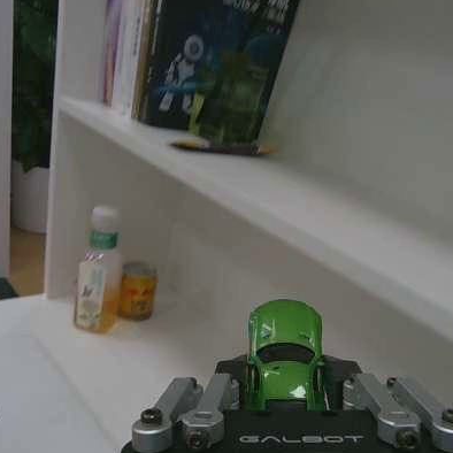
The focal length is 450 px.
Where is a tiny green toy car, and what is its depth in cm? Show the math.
Location: (285, 328)
Edge pixels: (248, 355), (322, 355)
Apparent size = 322 - 248 = 74 px
Physical size ~ 3.4 cm
Depth = focal length * physical size / apparent size = 450 * 3.4 / 74 = 20.7 cm
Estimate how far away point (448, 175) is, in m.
0.485
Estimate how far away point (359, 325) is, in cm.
57.6
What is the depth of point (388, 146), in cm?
53.1
